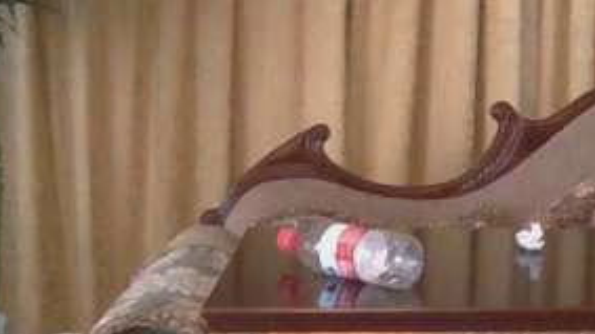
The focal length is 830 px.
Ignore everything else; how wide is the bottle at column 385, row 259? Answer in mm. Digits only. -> 66
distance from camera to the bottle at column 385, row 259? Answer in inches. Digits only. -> 38.2
